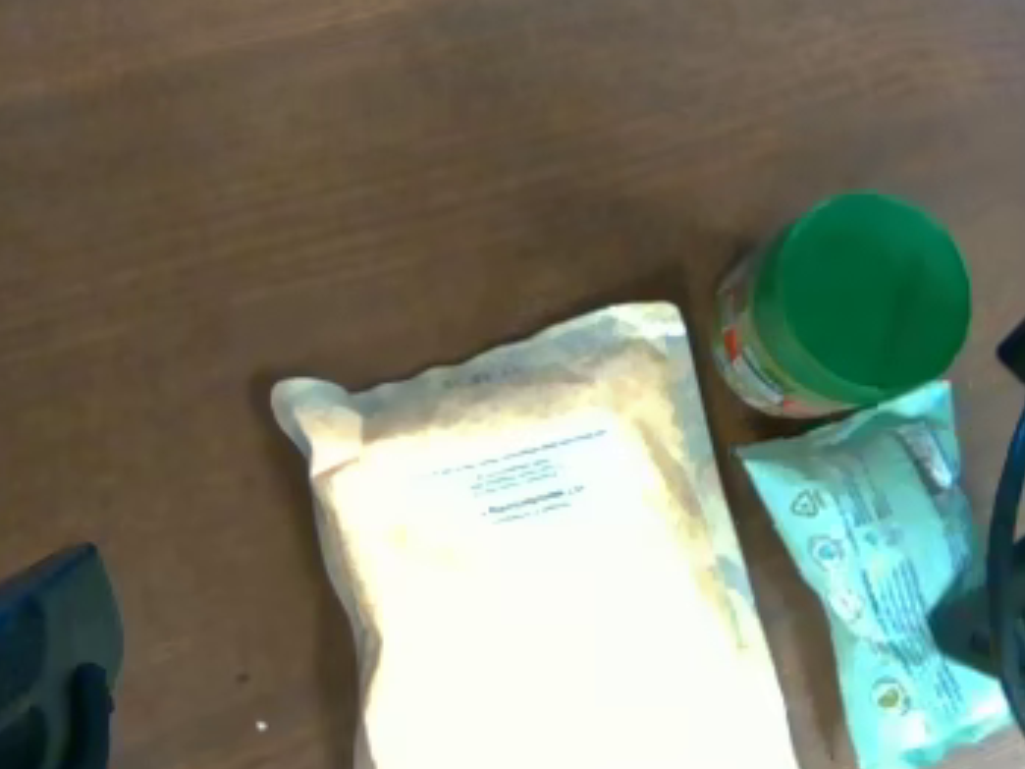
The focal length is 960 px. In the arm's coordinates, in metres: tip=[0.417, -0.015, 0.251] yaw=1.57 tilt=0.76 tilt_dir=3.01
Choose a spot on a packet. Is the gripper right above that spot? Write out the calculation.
Packet: pixel (519, 502)
Going straight down, the gripper lands at: (498, 558)
Error right in the image ≈ 0.007 m
Error up in the image ≈ 0.019 m
Image right, in the arm's axes = (cos(yaw), sin(yaw)) = (cos(1.57), sin(1.57)) = (0.001, 1.000)
Image up, in the arm's axes = (-sin(yaw), cos(yaw)) = (-1.000, 0.001)
Move = error right × image right + error up × image up = 0.007 × (0.001, 1.000) + 0.019 × (-1.000, 0.001) = (-0.019, 0.007) m
Target = tip + move = (0.417, -0.015) + (-0.019, 0.007) = (0.398, -0.008) m
Distance to move = √((-0.019)² + 0.007²) = 0.02025 m
Lined up (within 0.02 m)? 0.02025 ≥ 0.02, so no
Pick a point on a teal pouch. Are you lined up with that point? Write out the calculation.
Teal pouch: pixel (861, 478)
Going straight down, the gripper lands at: (498, 558)
Error right in the image ≈ 0.126 m
Error up in the image ≈ 0.028 m
Image right, in the arm's axes = (cos(yaw), sin(yaw)) = (cos(1.57), sin(1.57)) = (0.001, 1.000)
Image up, in the arm's axes = (-sin(yaw), cos(yaw)) = (-1.000, 0.001)
Move = error right × image right + error up × image up = 0.126 × (0.001, 1.000) + 0.028 × (-1.000, 0.001) = (-0.028, 0.126) m
Target = tip + move = (0.417, -0.015) + (-0.028, 0.126) = (0.389, 0.111) m
Distance to move = √((-0.028)² + 0.126²) = 0.129 m
Lined up (within 0.02 m)? 0.129 ≥ 0.02, so no
